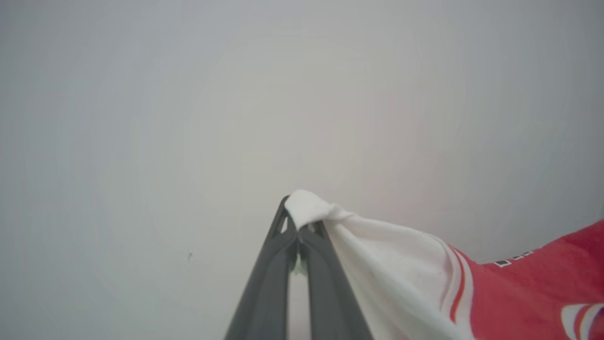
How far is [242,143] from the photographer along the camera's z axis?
1.144 feet

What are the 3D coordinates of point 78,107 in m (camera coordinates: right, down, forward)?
(-0.317, -0.079, 0.315)

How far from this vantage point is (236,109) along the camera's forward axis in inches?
13.69

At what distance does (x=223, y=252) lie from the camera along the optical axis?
1.115 ft

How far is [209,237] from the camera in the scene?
1.102ft

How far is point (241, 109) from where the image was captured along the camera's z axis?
34.8 centimetres

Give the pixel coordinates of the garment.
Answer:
(519, 293)

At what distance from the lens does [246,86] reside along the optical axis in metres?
0.348

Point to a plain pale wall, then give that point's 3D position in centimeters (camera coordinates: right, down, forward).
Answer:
(236, 95), at (-9.8, -10.3, 34.8)

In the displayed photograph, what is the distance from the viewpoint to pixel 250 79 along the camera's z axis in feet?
1.143

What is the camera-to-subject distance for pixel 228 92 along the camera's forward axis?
1.142ft
